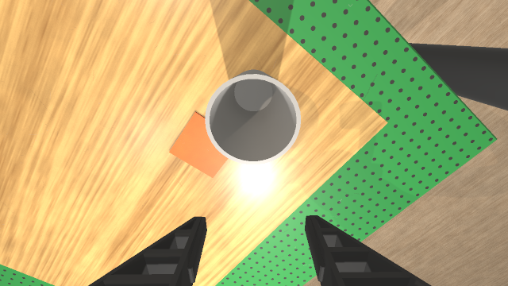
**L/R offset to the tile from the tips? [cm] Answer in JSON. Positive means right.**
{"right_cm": -6.5}

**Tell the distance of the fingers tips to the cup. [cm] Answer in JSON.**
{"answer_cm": 14.6}

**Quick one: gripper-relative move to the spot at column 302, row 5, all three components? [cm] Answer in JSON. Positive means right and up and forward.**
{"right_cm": 4.4, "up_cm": 9.9, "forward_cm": 16.9}

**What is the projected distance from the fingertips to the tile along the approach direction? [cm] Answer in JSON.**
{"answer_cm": 16.7}

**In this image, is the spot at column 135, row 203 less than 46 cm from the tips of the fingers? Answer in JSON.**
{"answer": true}

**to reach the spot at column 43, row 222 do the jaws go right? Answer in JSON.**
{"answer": false}

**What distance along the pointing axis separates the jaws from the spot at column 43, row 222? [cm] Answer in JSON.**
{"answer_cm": 17.0}

